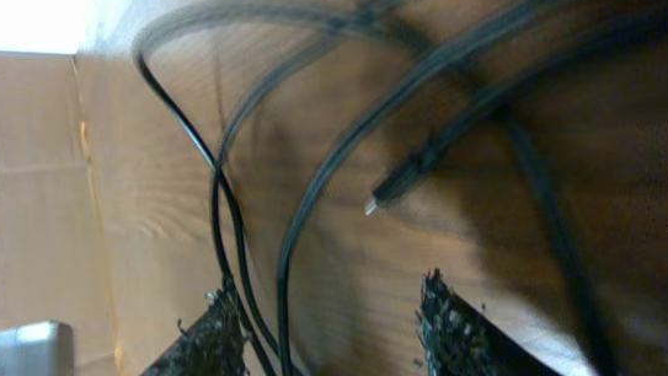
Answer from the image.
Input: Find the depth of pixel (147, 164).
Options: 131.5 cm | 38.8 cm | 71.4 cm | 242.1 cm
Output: 38.8 cm
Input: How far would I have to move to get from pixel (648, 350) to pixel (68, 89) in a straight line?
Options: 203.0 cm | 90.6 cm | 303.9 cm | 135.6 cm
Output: 90.6 cm
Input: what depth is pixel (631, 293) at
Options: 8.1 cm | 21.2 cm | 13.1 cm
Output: 8.1 cm
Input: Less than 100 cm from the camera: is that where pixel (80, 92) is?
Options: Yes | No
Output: Yes
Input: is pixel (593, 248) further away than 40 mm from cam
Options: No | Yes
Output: Yes
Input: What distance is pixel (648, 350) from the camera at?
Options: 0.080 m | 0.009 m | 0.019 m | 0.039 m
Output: 0.080 m
